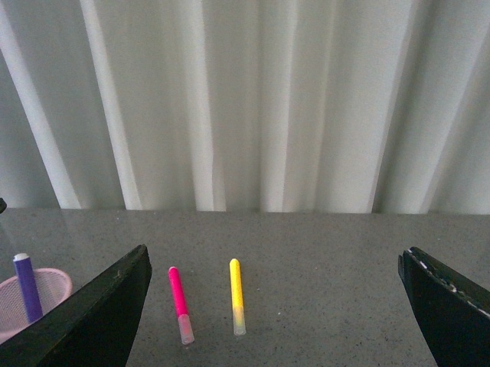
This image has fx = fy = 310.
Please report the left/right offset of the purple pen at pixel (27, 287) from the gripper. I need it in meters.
left by 0.248 meters
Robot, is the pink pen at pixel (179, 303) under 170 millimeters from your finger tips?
no
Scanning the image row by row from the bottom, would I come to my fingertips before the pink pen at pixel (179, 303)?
no
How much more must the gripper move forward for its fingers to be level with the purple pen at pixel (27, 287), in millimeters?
156 millimeters
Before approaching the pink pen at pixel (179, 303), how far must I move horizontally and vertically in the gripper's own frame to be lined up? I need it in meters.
left by 0.100 meters / down by 0.282 meters
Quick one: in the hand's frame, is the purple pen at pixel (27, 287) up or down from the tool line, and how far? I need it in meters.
down by 0.193 meters
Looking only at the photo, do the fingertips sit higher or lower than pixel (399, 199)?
lower
